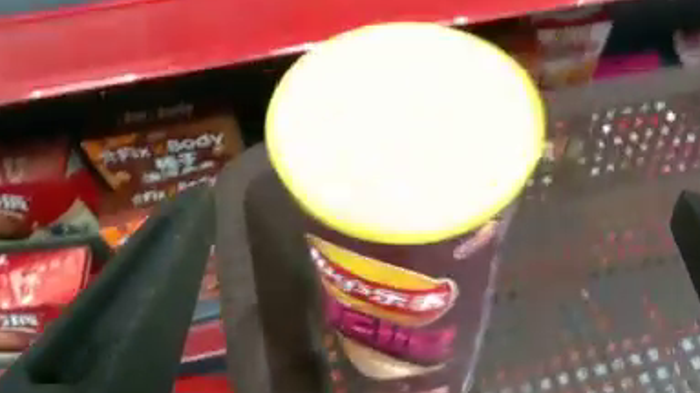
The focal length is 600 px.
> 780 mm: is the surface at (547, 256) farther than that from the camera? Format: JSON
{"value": false}
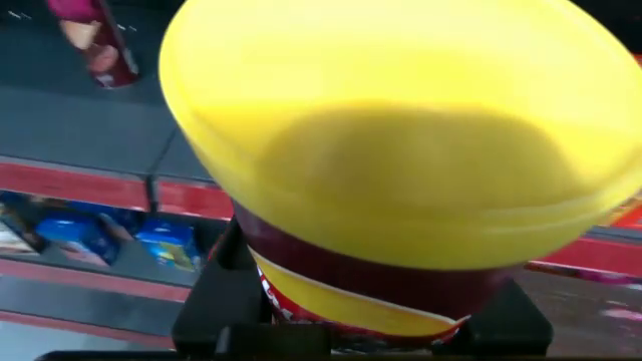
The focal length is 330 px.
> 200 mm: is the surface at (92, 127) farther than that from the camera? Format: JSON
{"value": true}
